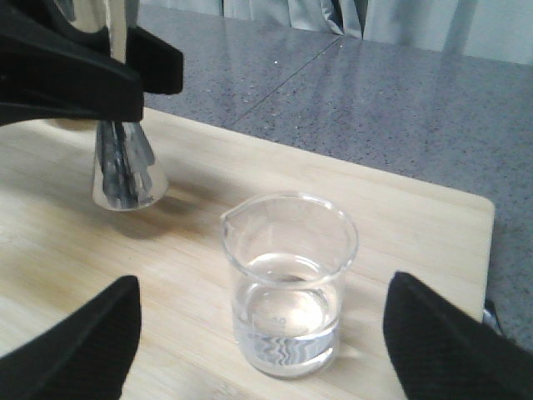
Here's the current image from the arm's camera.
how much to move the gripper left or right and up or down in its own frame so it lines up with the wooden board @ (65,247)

10.7 centimetres left, then 3.3 centimetres down

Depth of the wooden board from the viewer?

21.7 centimetres

